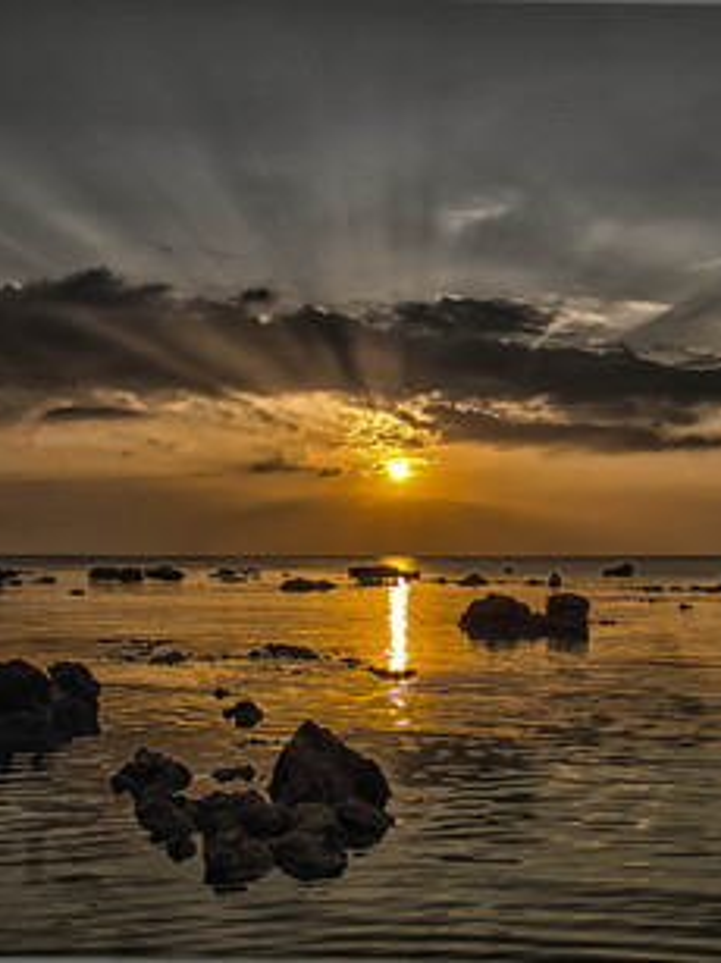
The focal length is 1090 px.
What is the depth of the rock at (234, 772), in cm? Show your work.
Edge pixels: (211, 774), (257, 773)
Actual size ~ 36.3 cm
Size in the image = sqrt((257 - 211)**2 + (774 - 773)**2) = 46 px
Depth = focal length * actual size / size in the image = 1090 * 36.3 / 46 = 860.2 cm
